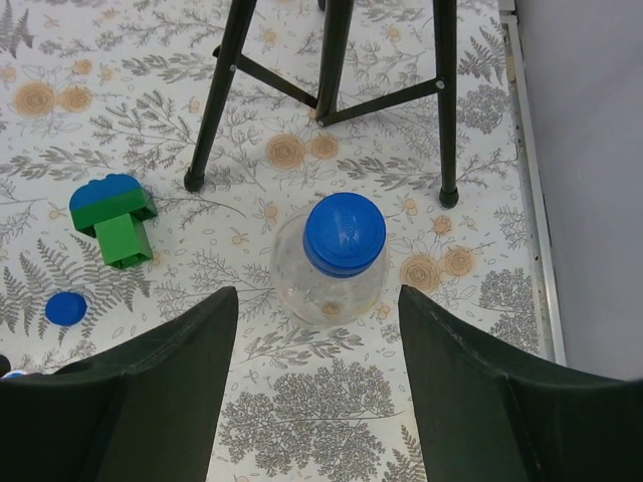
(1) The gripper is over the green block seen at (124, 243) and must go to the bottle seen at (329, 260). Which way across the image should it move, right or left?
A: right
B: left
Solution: A
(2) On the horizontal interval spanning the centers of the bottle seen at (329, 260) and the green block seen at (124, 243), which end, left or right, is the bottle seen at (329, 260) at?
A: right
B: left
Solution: A
